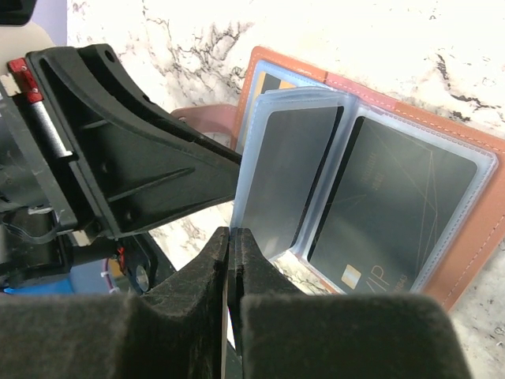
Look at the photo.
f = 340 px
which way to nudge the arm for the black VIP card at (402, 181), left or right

right

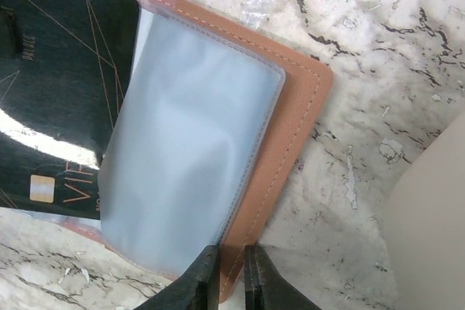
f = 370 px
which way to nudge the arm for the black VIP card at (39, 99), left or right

left

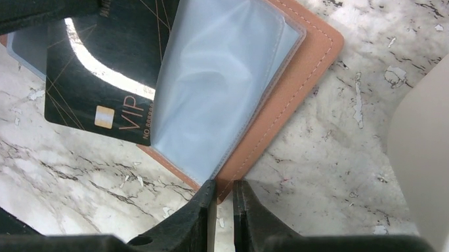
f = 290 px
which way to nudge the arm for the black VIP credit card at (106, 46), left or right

left

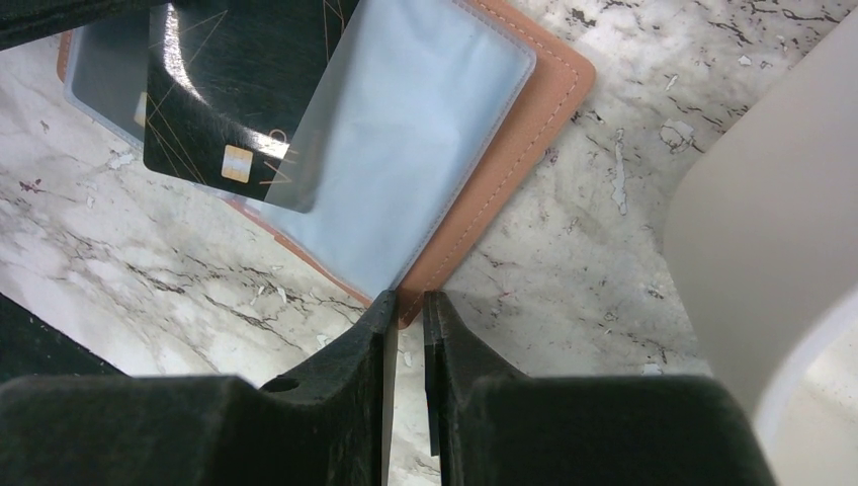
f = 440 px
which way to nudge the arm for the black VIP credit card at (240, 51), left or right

left

